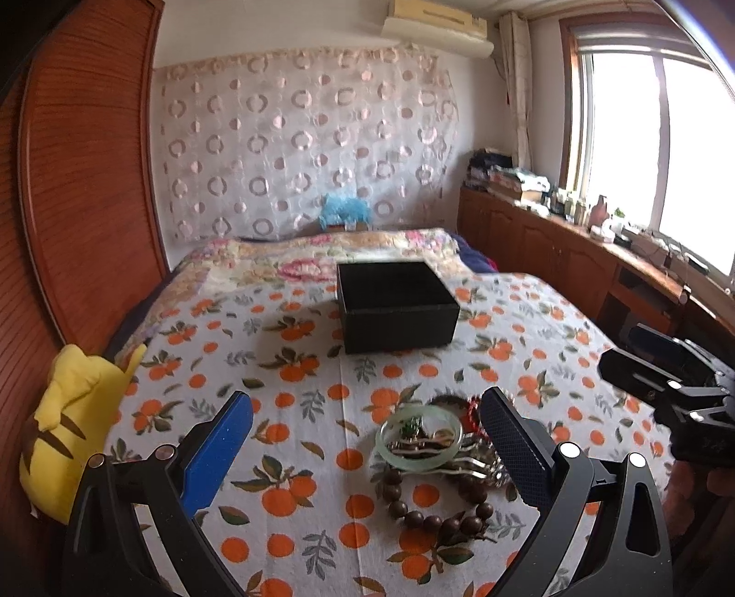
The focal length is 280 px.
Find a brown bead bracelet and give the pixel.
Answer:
(437,505)

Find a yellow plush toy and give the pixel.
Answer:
[74,432]

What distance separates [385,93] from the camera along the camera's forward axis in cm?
160.9

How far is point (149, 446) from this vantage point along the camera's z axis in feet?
0.650

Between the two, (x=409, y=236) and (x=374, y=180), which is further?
(x=374, y=180)

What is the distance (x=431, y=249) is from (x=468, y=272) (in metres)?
0.288

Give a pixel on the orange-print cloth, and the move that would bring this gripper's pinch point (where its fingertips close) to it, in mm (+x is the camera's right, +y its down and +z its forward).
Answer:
(276,358), offset (-108, 21, 193)

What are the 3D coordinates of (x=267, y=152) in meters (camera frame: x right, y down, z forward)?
(-0.708, -1.139, 1.693)

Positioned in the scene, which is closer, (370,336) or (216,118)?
(370,336)

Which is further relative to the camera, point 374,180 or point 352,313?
point 374,180

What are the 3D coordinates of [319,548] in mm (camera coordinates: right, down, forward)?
(-35, 174, 152)

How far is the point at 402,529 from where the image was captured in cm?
16.9

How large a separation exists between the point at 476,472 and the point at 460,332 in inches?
8.49

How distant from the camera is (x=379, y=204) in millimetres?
2096

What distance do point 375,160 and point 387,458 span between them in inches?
83.14

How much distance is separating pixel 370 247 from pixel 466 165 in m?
1.358

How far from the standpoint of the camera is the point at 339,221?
1.942 m

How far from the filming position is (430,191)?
2.085 metres

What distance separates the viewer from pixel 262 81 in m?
1.379

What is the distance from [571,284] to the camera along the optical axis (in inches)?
47.71
